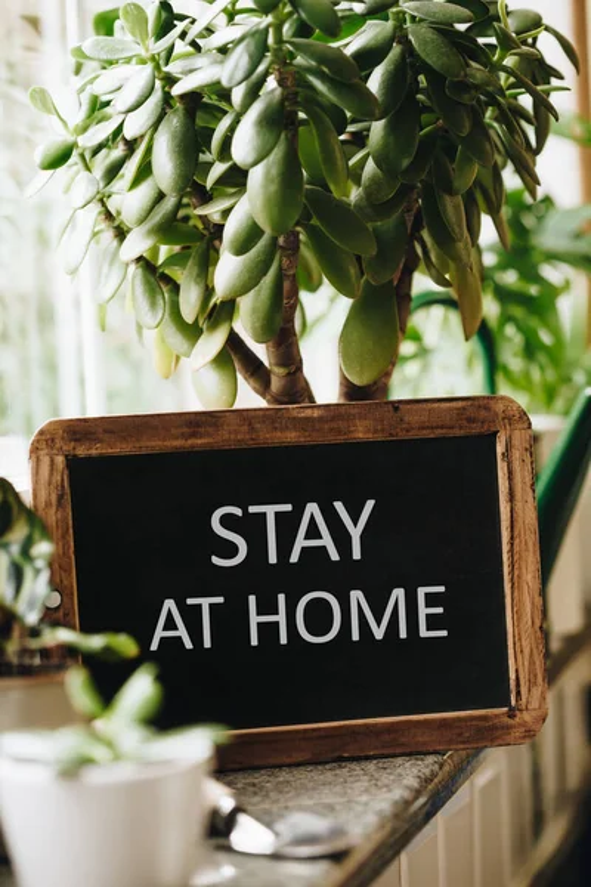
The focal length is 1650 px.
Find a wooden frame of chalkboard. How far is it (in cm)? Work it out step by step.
Location: (319, 433)
Opposite edges: (49, 425), (541, 642)
Apparent span = √((541 − 49)² + (642 − 425)²) = 538 px
Physical span ≈ 32.2 cm
Depth = focal length × physical span / apparent span = 1650 × 32.2 / 538 = 98.8 cm
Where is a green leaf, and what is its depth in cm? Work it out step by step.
Location: (370, 334)
Opposite edges: (359, 385), (381, 284)
Apparent span = √((381 − 359)² + (385 − 284)²) = 103 px
Physical span ≈ 6.3 cm
Depth = focal length × physical span / apparent span = 1650 × 6.3 / 103 = 100.9 cm
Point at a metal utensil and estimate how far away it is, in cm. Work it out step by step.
Location: (277, 837)
Opposite edges: (212, 813), (350, 847)
Apparent span = √((350 − 212)² + (847 − 813)²) = 142 px
Physical span ≈ 7.5 cm
Depth = focal length × physical span / apparent span = 1650 × 7.5 / 142 = 87.1 cm
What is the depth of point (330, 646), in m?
0.983
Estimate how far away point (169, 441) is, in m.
0.972
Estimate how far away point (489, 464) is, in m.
1.006
